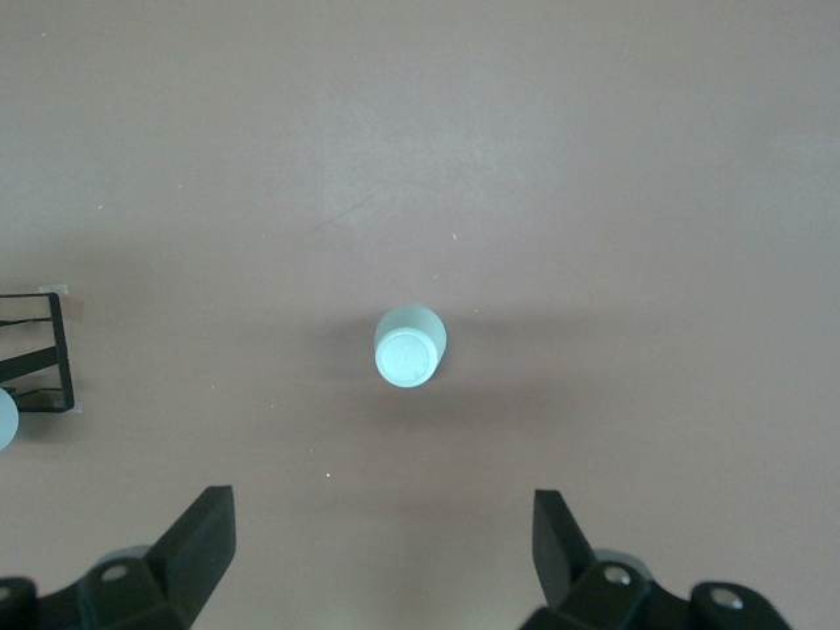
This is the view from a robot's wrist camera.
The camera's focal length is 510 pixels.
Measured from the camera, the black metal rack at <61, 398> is 22 in away.
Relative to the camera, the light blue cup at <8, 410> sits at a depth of 19 in.
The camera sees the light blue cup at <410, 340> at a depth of 18 in.
